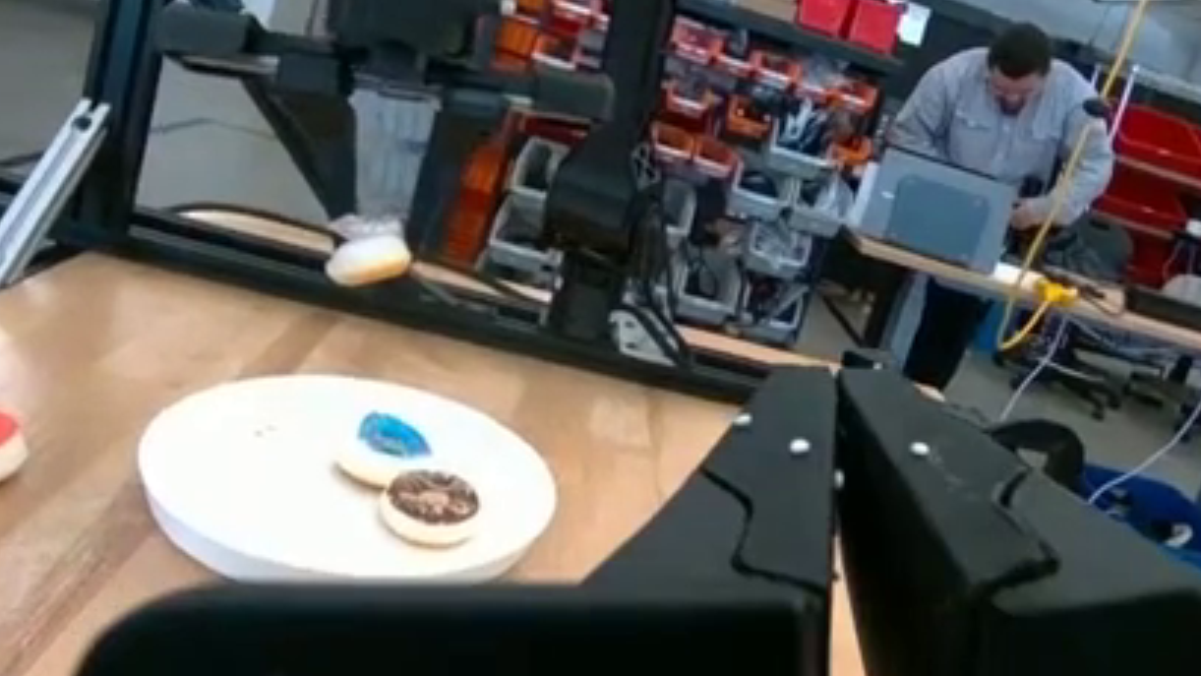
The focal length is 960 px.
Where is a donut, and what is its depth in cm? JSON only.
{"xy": [426, 503], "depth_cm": 46.4}
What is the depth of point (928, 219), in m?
2.28
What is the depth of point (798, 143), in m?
2.30
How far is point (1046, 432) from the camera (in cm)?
82.8
